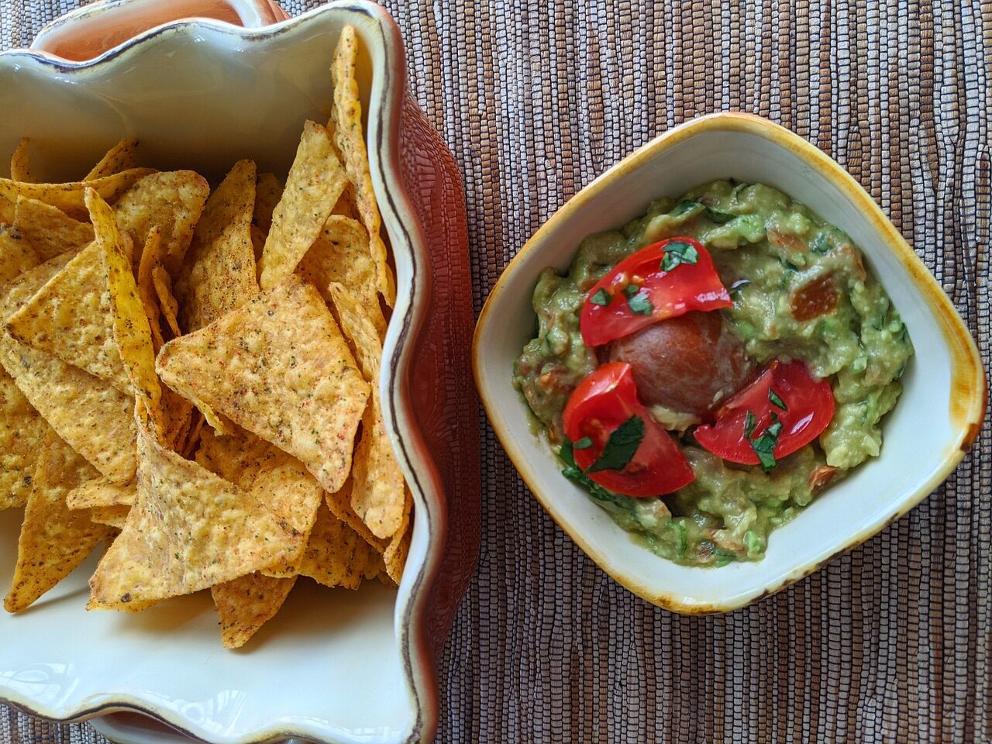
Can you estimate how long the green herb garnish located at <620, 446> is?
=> 19 millimeters
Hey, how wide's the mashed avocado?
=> 97 millimeters
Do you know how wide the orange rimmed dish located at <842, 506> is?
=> 120 millimeters
